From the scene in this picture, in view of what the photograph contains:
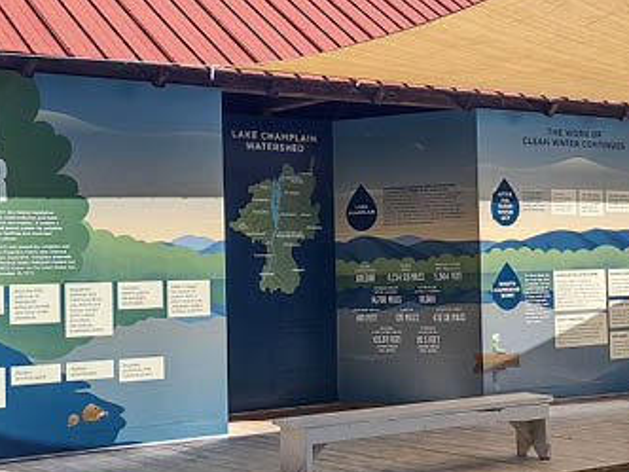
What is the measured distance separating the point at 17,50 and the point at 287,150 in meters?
3.38

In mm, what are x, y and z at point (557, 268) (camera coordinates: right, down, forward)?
(2113, 279, 10708)

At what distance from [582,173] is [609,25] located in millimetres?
4150

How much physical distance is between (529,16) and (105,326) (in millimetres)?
3561

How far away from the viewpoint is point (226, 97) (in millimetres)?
10202

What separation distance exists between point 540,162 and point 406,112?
1.24m

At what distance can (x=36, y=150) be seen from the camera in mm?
8165

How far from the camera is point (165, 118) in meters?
8.72

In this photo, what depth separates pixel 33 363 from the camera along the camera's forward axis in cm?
814

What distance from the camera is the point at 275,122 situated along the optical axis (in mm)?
10747

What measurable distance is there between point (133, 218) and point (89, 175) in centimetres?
42

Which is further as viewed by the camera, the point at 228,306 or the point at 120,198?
the point at 228,306

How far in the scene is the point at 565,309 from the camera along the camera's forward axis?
1073cm

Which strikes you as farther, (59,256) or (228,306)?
(228,306)

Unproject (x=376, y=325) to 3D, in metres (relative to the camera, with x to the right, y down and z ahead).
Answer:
(0.54, 0.78, 10.84)

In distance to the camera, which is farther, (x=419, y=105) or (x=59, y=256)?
(x=419, y=105)

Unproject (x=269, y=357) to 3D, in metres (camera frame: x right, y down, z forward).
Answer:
(-0.38, 1.04, 10.66)

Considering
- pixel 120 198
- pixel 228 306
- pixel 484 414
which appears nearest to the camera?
pixel 484 414

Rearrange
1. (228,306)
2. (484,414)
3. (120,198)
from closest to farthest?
(484,414)
(120,198)
(228,306)

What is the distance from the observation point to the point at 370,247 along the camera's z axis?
10875 millimetres

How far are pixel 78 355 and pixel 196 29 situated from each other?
8.70 feet

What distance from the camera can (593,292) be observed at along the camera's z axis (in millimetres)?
10972

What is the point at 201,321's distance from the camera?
8.81 m
